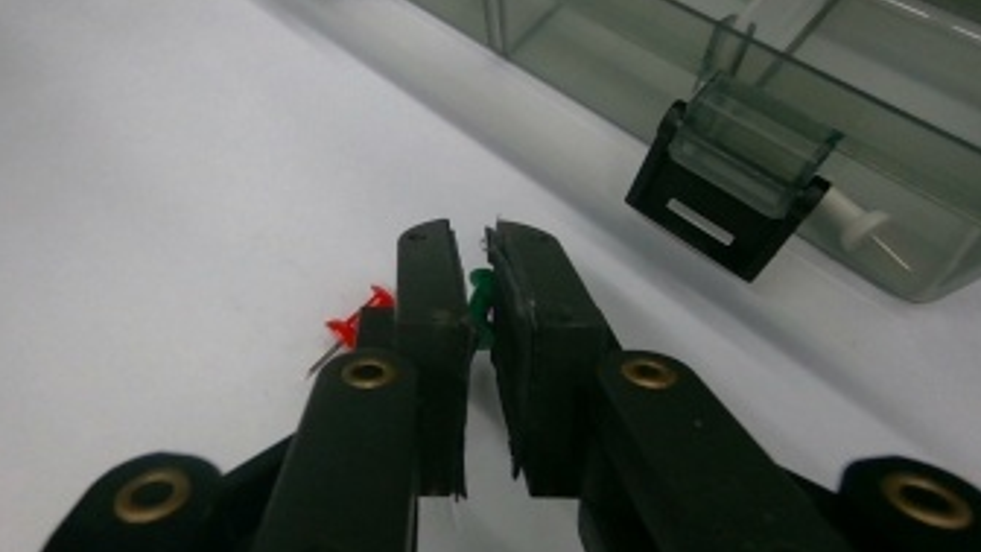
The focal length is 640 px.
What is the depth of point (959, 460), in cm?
10.1
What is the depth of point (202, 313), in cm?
13.3
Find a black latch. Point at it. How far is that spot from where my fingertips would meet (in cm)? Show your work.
Where the fingertips would meet: pixel (469, 272), depth: about 11.2 cm
Black latch: pixel (728, 185), depth: about 10.3 cm
Ahead = object depth - fingertip depth = 10.3 - 11.2 = -0.9 cm
Right of the fingertips: about 4.1 cm
Down from the fingertips: about -1.5 cm
Straight-line distance = sqrt(ahead^2 + right^2 + down^2) = sqrt((-0.9)^2 + 4.1^2 + (-1.5)^2) = 4.5 cm
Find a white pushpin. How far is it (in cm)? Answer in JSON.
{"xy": [856, 223], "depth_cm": 10.2}
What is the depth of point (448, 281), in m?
0.079
